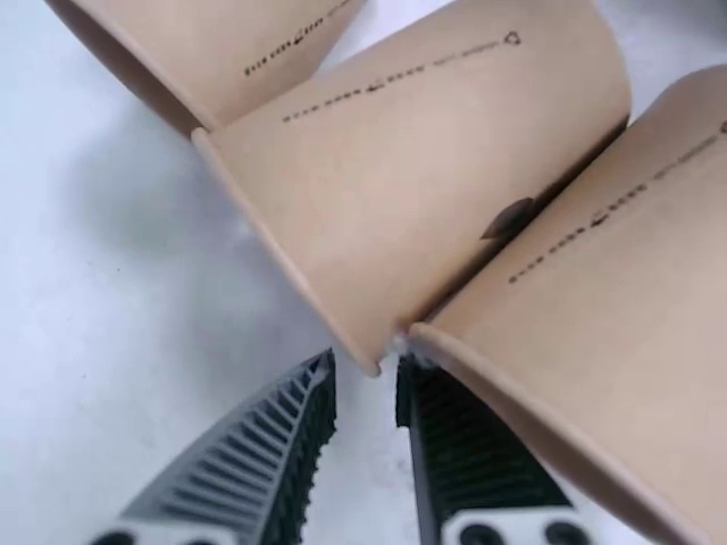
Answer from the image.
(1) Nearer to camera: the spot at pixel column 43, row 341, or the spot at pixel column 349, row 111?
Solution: The spot at pixel column 349, row 111 is closest.
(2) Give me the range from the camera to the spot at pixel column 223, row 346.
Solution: Approximately 0.17m.
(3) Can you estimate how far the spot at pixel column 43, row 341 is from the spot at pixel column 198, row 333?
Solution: About 0.06m apart.
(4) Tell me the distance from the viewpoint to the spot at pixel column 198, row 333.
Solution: Somewhere near 0.17m.
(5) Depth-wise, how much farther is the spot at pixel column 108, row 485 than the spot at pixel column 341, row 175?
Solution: The spot at pixel column 108, row 485 is 0.07m farther back.
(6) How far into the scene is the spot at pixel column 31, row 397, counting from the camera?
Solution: That's 0.18m.
